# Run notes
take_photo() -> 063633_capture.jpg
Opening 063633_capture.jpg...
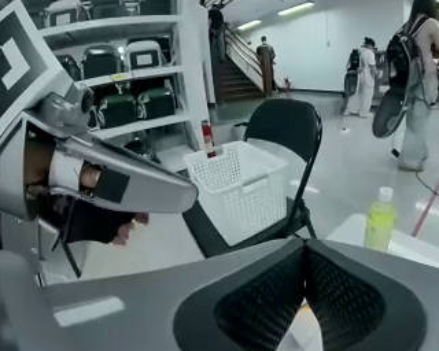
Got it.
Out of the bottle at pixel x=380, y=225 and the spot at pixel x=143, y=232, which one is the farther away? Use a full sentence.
Of the pair the bottle at pixel x=380, y=225 and the spot at pixel x=143, y=232, the one farther out is the spot at pixel x=143, y=232.

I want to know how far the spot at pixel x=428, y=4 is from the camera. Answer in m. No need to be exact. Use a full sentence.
The image puts the spot at pixel x=428, y=4 at a depth of 0.6 m.

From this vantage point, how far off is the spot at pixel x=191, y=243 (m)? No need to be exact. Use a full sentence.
From the viewpoint of this photo, the spot at pixel x=191, y=243 is 1.3 m away.

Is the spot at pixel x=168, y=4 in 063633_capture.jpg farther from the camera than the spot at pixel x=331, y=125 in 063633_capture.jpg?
Nope

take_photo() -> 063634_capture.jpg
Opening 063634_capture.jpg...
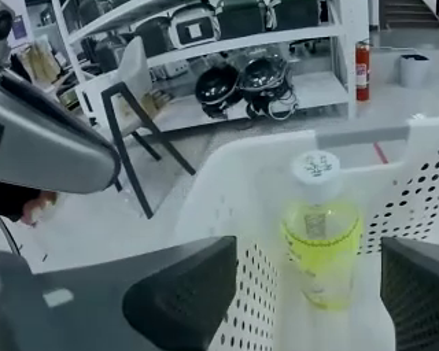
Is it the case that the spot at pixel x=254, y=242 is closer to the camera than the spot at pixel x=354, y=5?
Yep

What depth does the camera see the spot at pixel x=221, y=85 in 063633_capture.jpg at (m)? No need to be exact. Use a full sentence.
From where the picture was taken, the spot at pixel x=221, y=85 in 063633_capture.jpg is about 4.9 m away.

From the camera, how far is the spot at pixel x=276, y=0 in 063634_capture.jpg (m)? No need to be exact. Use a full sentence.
The spot at pixel x=276, y=0 in 063634_capture.jpg appears at a camera distance of 0.9 m.

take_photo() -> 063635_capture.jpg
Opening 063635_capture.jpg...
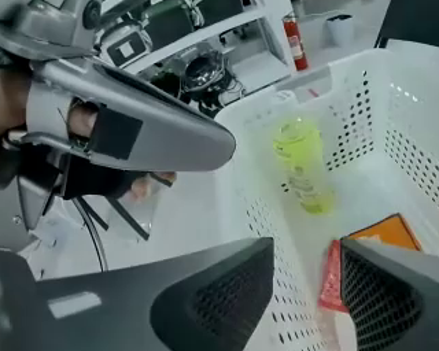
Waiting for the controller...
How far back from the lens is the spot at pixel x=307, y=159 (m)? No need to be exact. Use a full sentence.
As far as I can tell, the spot at pixel x=307, y=159 is 0.2 m from the camera.

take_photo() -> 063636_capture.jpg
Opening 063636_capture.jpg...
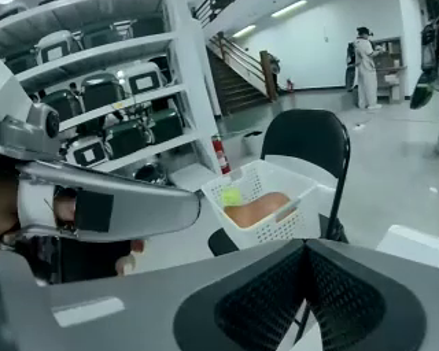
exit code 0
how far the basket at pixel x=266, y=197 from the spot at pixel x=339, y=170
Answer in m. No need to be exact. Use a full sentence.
The distance of the basket at pixel x=266, y=197 from the spot at pixel x=339, y=170 is about 0.3 m.

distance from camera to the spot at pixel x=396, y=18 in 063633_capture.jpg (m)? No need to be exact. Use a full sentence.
The camera is separated from the spot at pixel x=396, y=18 in 063633_capture.jpg by 2.2 m.

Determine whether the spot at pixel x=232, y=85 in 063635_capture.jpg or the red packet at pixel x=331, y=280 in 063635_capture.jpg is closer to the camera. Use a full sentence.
Of the spot at pixel x=232, y=85 in 063635_capture.jpg and the red packet at pixel x=331, y=280 in 063635_capture.jpg, the shallower in depth is the red packet at pixel x=331, y=280 in 063635_capture.jpg.

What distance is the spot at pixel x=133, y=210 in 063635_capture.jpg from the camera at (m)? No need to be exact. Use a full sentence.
The distance between the camera and the spot at pixel x=133, y=210 in 063635_capture.jpg comes out to 1.4 m.

